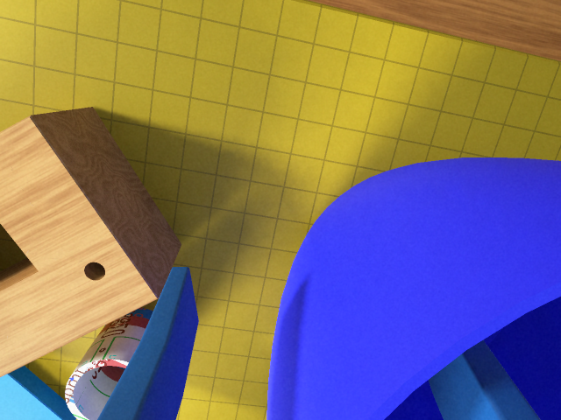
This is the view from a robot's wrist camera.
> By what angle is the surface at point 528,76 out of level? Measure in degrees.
About 0°.
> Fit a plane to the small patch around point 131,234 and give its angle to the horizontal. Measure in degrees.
About 90°.
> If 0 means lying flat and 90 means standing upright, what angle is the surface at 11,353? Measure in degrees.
About 0°.
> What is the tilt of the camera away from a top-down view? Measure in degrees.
About 18°.
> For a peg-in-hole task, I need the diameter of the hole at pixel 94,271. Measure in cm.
About 0.8 centimeters.
